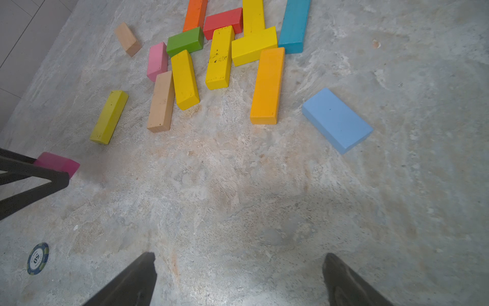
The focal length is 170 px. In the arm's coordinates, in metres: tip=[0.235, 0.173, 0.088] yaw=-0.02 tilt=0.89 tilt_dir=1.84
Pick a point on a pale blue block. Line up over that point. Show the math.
Pale blue block: pixel (337, 120)
Where the gripper would land: (264, 249)
Error right in the picture ≈ 0.079 m
Error up in the picture ≈ 0.107 m
Picture right, in the arm's axes = (cos(yaw), sin(yaw)) = (cos(-0.02), sin(-0.02)) = (1.000, -0.020)
Picture up, in the arm's axes = (-sin(yaw), cos(yaw)) = (0.020, 1.000)
Move = error right · picture right + error up · picture up = 0.079 · (1.000, -0.020) + 0.107 · (0.020, 1.000) = (0.081, 0.105) m
Target = tip + move = (0.235, 0.173) + (0.081, 0.105) = (0.316, 0.278) m
Length of the move = √(0.081² + 0.105²) = 0.133 m
Already lined up (within 0.02 m)? 0.133 ≥ 0.02, so no
